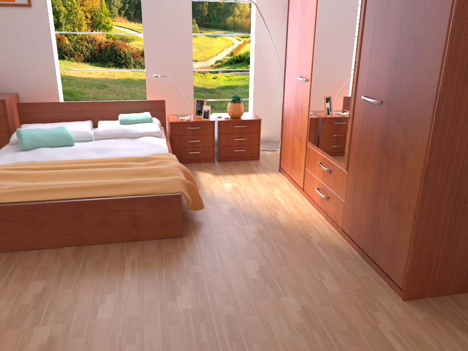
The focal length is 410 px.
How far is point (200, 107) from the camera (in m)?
3.988
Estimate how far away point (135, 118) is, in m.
3.928
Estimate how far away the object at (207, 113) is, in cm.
392.8
